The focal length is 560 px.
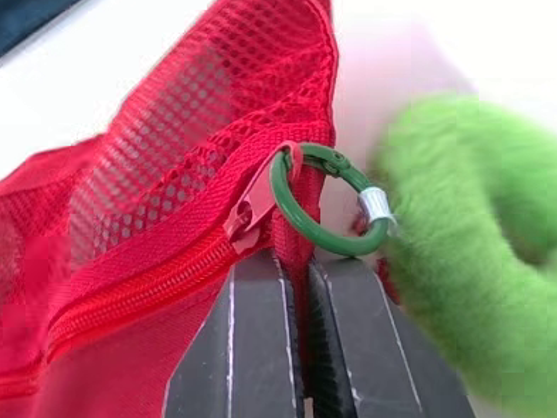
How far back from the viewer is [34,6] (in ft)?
1.636

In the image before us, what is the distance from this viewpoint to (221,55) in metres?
0.157

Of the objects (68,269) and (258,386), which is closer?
(258,386)

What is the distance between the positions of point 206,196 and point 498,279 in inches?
2.72

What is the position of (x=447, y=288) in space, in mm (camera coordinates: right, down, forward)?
(29, 14, 97)

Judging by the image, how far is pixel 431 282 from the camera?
0.099 meters

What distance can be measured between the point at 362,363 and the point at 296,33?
105 mm

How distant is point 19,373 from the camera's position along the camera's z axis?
0.525 ft

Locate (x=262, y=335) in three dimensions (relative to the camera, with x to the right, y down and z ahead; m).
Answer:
(-0.002, 0.015, 0.067)

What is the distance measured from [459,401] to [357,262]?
0.025 meters

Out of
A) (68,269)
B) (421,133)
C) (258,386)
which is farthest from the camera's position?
(68,269)

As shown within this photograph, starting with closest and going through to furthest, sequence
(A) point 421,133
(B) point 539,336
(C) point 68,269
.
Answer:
(B) point 539,336
(A) point 421,133
(C) point 68,269

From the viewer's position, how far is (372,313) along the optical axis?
7.1 centimetres

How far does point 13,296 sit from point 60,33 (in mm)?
343

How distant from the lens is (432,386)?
63mm

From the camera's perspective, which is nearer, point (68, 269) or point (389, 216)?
point (389, 216)

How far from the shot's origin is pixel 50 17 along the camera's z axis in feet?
1.655

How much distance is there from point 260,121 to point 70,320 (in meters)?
0.074

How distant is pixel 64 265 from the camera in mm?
166

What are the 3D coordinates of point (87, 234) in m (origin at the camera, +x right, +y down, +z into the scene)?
(-0.056, 0.007, 0.159)

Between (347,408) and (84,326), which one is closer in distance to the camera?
(347,408)

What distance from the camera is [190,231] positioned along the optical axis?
0.132m
